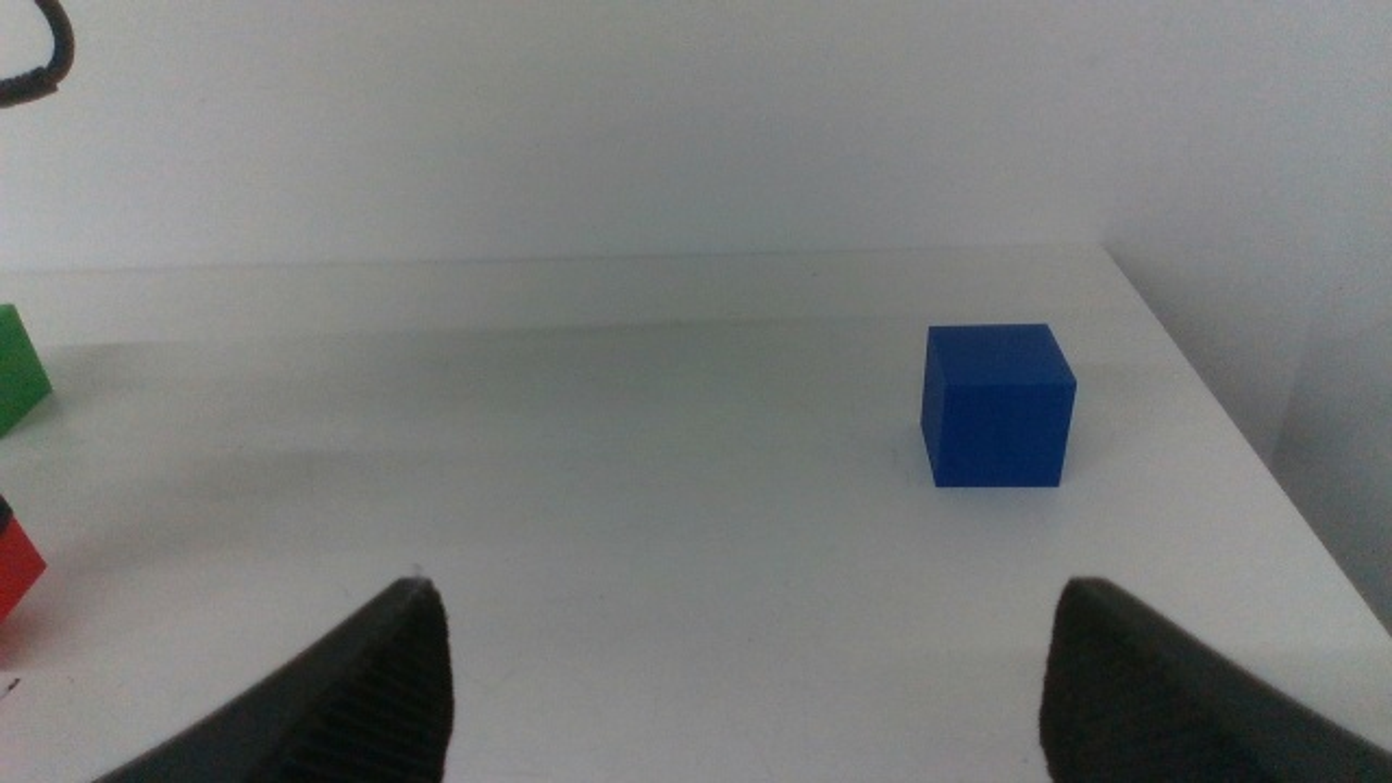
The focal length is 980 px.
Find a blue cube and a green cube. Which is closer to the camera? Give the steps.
Blue cube: at (999, 407), depth ≈ 39.2 cm
Green cube: at (18, 364), depth ≈ 50.0 cm
Comparison: 39.2 < 50.0
Closer to the camera: blue cube
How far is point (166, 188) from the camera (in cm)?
64.3
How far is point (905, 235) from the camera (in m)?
0.632
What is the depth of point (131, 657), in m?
0.354
